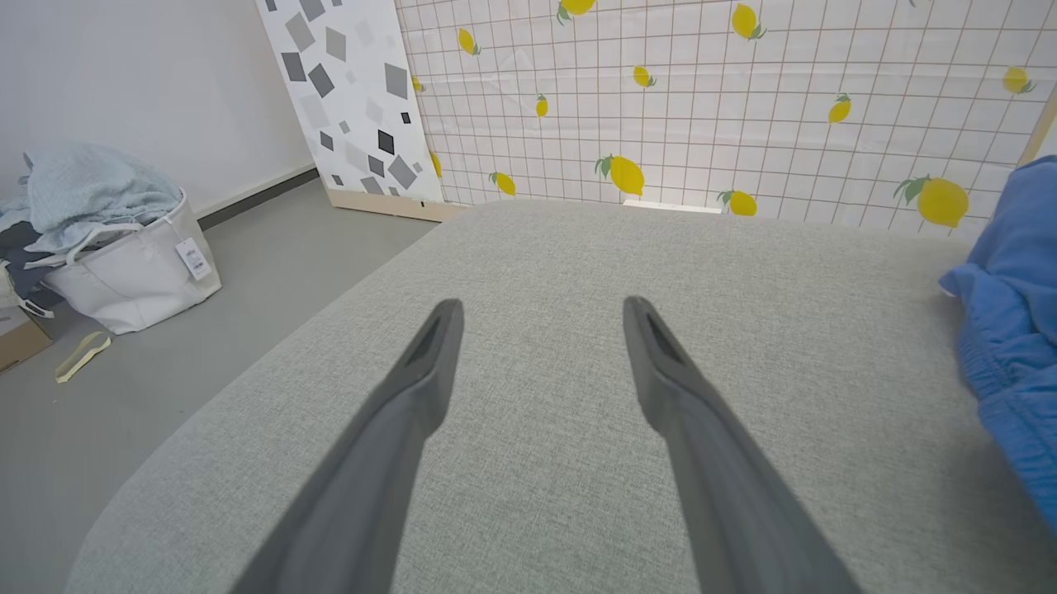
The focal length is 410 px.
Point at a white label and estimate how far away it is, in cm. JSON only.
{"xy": [188, 252], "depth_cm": 108.7}
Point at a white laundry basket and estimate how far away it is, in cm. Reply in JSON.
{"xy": [130, 285], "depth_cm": 100.0}
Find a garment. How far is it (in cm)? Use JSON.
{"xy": [93, 188], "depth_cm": 93.5}
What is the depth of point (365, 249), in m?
1.26
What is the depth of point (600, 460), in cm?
21.1
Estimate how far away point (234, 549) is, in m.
0.21
